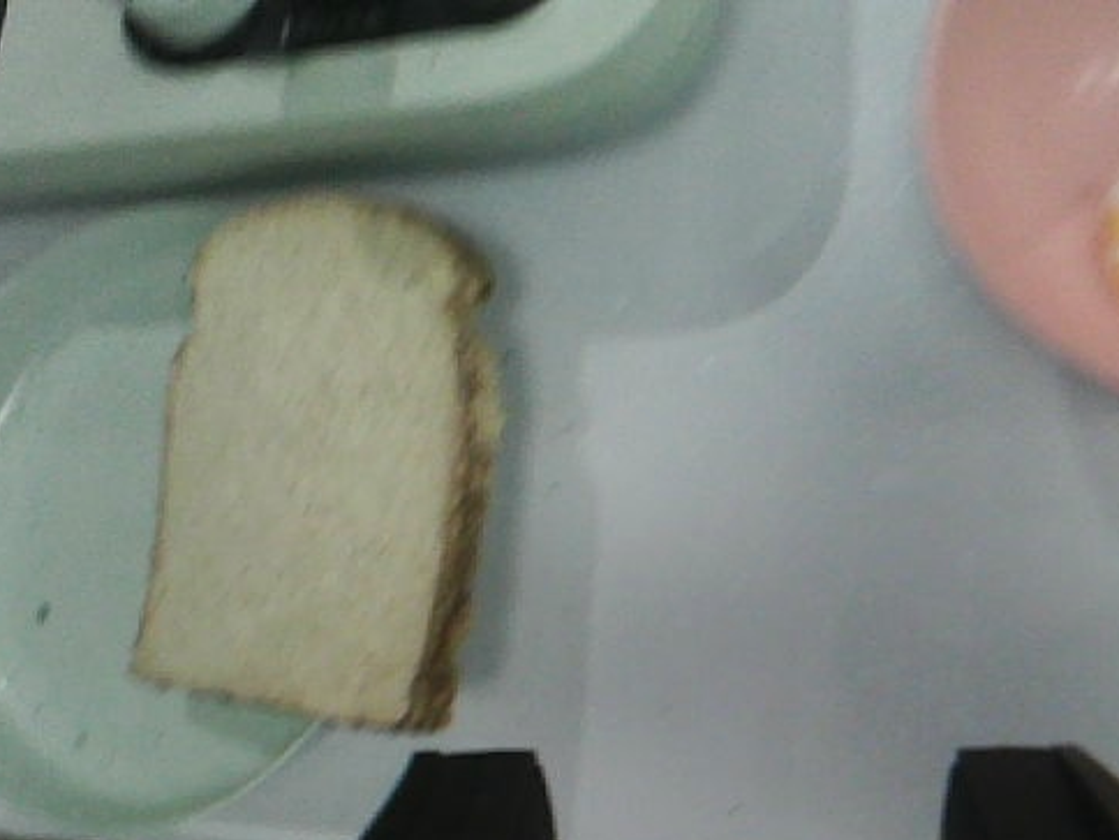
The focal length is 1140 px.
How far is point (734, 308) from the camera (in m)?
0.30
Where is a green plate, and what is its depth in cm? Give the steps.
Position in the image: (93, 746)
Edges: (63, 241), (162, 821)
Size in pixels = √((162 − 63)² + (821 − 241)²) = 588 px
Physical size ≈ 17.9 cm
Distance from the camera = focal length × physical size ÷ size in pixels = 1140 × 17.9 ÷ 588 = 34.7 cm
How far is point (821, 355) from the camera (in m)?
0.29
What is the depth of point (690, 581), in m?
0.29
